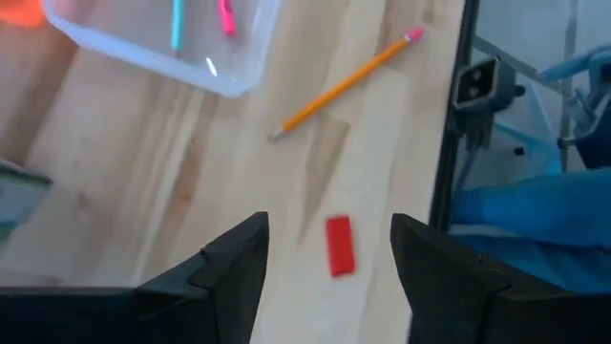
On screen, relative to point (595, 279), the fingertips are higher.
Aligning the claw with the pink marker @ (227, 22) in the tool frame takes 7.4 cm left and 8.5 cm up.
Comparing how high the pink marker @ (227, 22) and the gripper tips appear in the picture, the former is higher.
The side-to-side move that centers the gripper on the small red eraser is 1.8 cm right.
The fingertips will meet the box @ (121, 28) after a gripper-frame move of 14.8 cm left, 8.0 cm up and 15.2 cm forward.
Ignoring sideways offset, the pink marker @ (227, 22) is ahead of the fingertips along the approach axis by 17.2 cm.
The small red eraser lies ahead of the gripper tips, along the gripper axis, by 13.4 cm.
